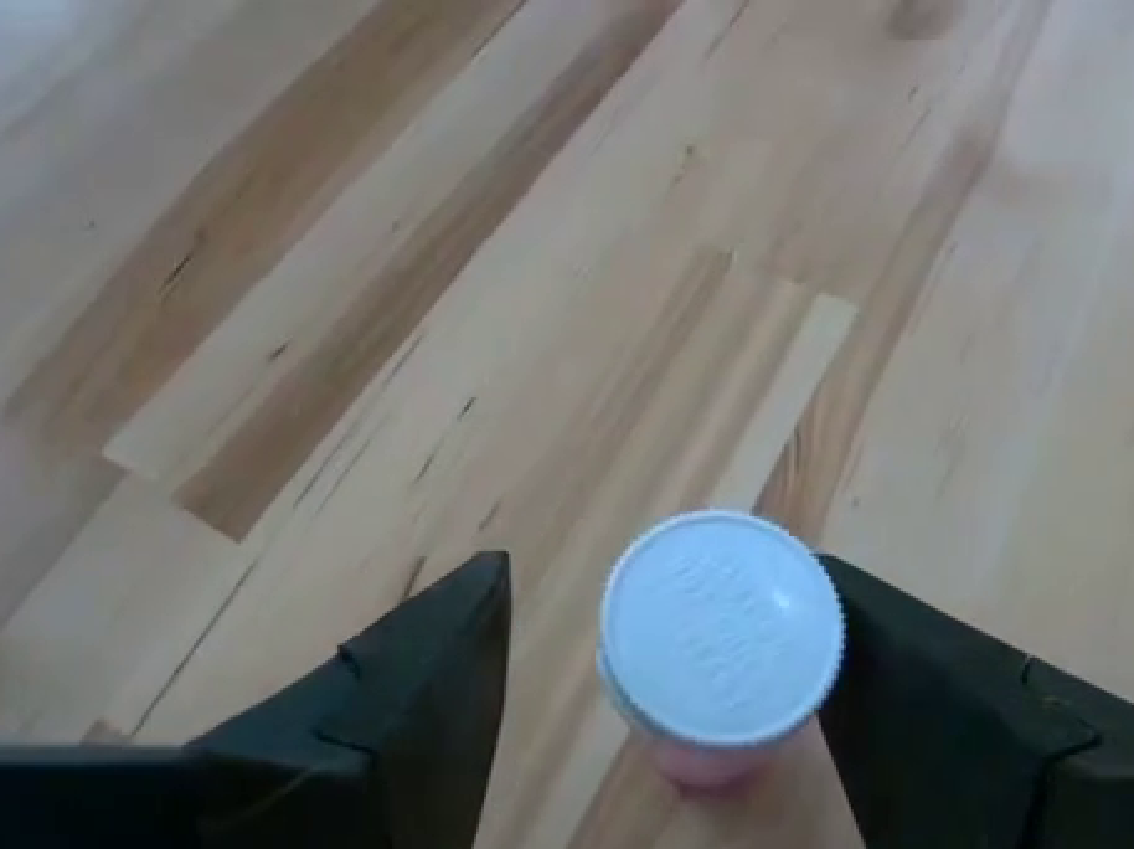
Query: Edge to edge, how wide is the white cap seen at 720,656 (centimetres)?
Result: 2.5 centimetres
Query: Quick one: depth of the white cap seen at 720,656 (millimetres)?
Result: 83 millimetres
